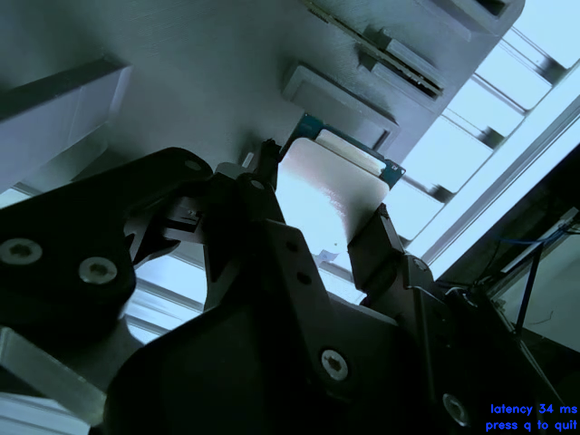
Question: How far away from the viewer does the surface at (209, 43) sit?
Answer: Estimated at 16.2 centimeters.

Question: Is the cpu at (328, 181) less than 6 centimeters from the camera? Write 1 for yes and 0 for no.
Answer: 0

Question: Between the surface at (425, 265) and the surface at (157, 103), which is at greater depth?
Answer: The surface at (157, 103) is deeper.

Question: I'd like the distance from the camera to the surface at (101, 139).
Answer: 18.7 centimeters from the camera.

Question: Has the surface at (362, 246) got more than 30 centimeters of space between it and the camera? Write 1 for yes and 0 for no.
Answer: 0

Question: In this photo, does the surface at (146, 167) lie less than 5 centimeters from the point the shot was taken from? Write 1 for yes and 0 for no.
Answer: 0

